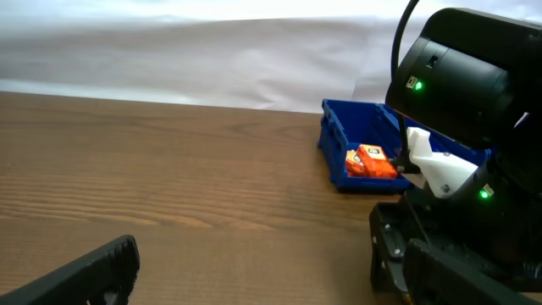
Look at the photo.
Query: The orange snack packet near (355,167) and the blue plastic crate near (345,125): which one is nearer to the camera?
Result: orange snack packet
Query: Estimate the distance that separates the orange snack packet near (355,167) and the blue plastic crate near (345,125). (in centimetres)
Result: 12.3
